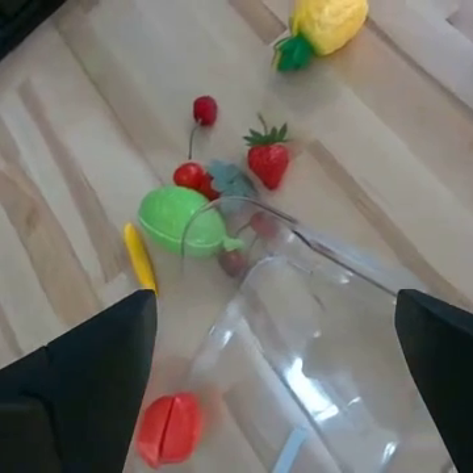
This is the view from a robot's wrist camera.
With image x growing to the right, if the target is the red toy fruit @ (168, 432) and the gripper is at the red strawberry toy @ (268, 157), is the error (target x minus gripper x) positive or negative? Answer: negative
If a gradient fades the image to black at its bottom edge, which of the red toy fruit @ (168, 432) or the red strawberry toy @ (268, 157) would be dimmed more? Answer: the red toy fruit
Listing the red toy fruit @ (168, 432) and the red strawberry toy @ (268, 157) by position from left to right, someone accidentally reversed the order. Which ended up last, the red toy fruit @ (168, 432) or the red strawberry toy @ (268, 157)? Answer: the red toy fruit
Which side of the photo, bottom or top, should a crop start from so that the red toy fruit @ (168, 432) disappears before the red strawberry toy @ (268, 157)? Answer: bottom
